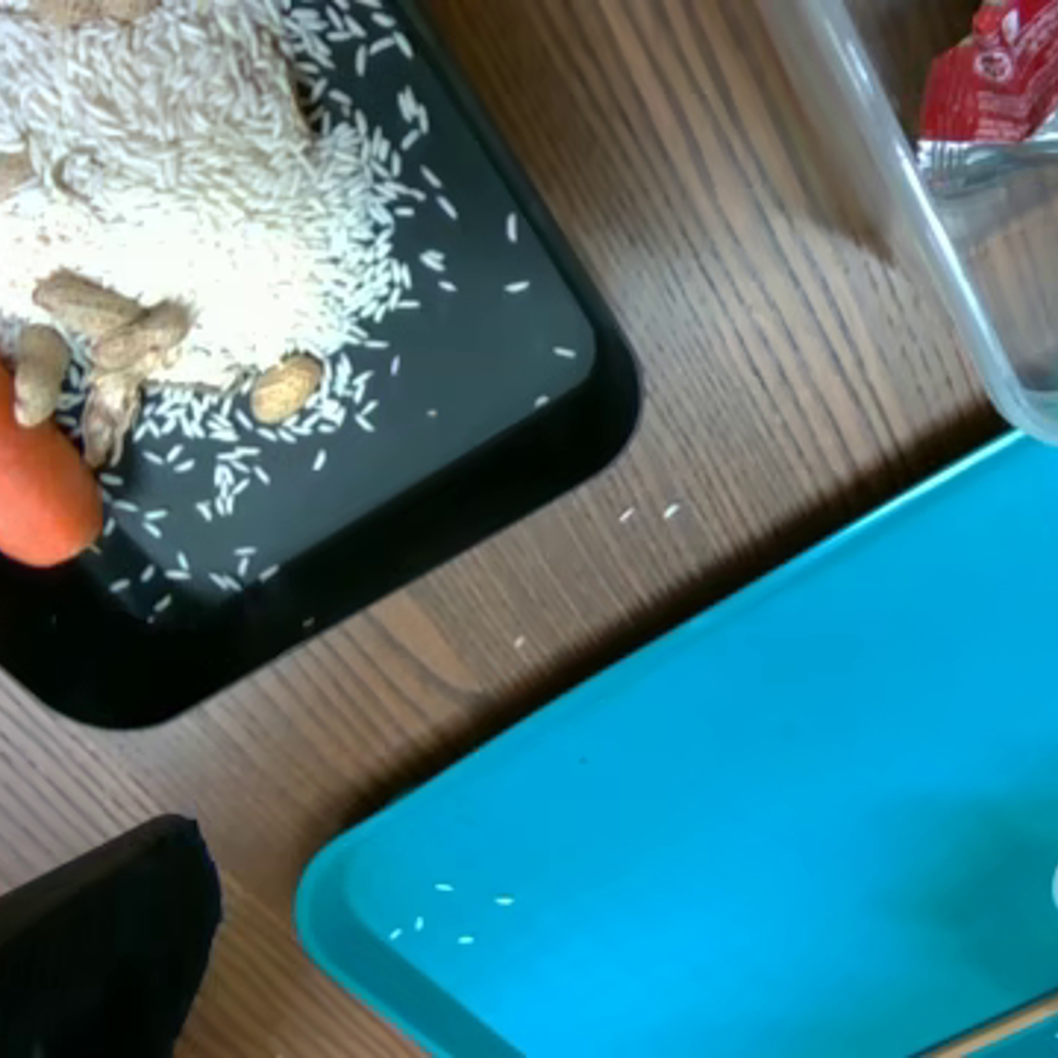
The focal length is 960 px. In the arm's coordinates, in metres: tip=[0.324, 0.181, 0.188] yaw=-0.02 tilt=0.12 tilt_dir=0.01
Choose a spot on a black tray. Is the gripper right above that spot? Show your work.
Black tray: at (506, 415)
Spot straight below the gripper: (583, 350)
Error right in the picture ~ -0.023 m
Error up in the picture ~ -0.019 m
Picture right, in the arm's axes = (cos(yaw), sin(yaw)) = (cos(-0.02), sin(-0.02)) = (1.000, -0.020)
Picture up, in the arm's axes = (-sin(yaw), cos(yaw)) = (0.020, 1.000)
Move = error right * picture right + error up * picture up = -0.023 * (1.000, -0.020) + (-0.019) * (0.020, 1.000) = (-0.023, -0.019) m
Goal = tip + move = (0.324, 0.181) + (-0.023, -0.019) = (0.301, 0.162) m
Distance to move = sqrt((-0.023)**2 + (-0.019)**2) = 0.030 m
Lined up (within 0.02 m)? 0.030 >= 0.02, so no
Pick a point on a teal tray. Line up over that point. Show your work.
Teal tray: at (721, 868)
Spot straight below the gripper: (583, 350)
Error right in the picture ~ 0.047 m
Error up in the picture ~ -0.204 m
Picture right, in the arm's axes = (cos(yaw), sin(yaw)) = (cos(-0.02), sin(-0.02)) = (1.000, -0.020)
Picture up, in the arm's axes = (-sin(yaw), cos(yaw)) = (0.020, 1.000)
Move = error right * picture right + error up * picture up = 0.047 * (1.000, -0.020) + (-0.204) * (0.020, 1.000) = (0.043, -0.205) m
Goal = tip + move = (0.324, 0.181) + (0.043, -0.205) = (0.367, -0.024) m
Distance to move = sqrt(0.043**2 + (-0.205)**2) = 0.209 m
Lined up before moving (within 0.02 m)? 0.209 >= 0.02, so no
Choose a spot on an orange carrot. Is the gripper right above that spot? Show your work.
Orange carrot: at (10, 474)
Spot straight below the gripper: (583, 350)
Error right in the picture ~ -0.147 m
Error up in the picture ~ -0.022 m
Picture right, in the arm's axes = (cos(yaw), sin(yaw)) = (cos(-0.02), sin(-0.02)) = (1.000, -0.020)
Picture up, in the arm's axes = (-sin(yaw), cos(yaw)) = (0.020, 1.000)
Move = error right * picture right + error up * picture up = -0.147 * (1.000, -0.020) + (-0.022) * (0.020, 1.000) = (-0.147, -0.019) m
Goal = tip + move = (0.324, 0.181) + (-0.147, -0.019) = (0.177, 0.162) m
Distance to move = sqrt((-0.147)**2 + (-0.019)**2) = 0.148 m
Lined up (within 0.02 m)? 0.148 >= 0.02, so no
